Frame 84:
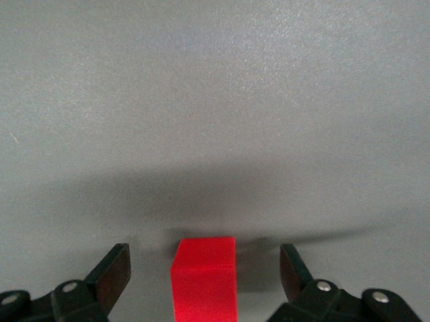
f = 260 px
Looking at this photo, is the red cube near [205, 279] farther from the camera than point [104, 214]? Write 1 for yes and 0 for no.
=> 0
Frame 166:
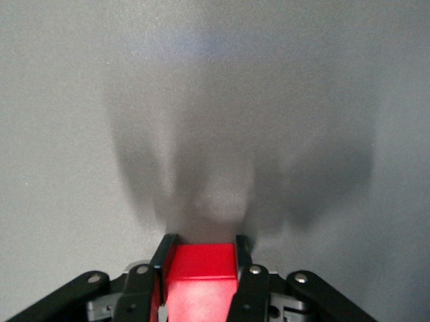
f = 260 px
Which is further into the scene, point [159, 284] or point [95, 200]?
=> Point [95, 200]
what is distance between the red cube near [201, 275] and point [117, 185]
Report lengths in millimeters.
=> Around 68 mm
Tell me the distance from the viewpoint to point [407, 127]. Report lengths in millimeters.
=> Around 135 mm
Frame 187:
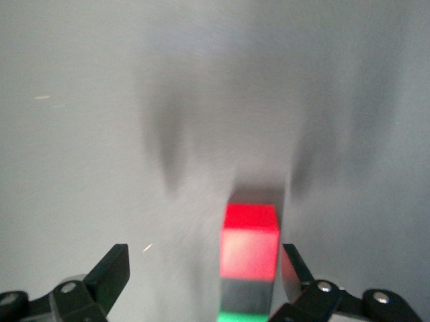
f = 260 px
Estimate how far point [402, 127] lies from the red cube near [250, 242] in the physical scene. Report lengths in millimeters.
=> Around 120 mm
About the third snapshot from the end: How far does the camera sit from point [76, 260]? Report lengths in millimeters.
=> Around 176 mm
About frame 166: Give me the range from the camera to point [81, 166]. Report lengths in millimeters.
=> Around 145 mm
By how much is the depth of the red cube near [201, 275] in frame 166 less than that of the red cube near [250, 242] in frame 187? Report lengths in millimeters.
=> 31 mm
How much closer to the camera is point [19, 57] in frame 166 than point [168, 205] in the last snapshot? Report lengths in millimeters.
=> 60 mm
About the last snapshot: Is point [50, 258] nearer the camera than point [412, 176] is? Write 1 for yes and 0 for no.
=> 0
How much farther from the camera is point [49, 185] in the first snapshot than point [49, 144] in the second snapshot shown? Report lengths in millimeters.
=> 26 mm
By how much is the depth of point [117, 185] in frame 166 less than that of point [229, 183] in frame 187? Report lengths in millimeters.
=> 36 mm
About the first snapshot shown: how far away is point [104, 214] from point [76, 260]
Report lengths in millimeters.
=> Around 39 mm
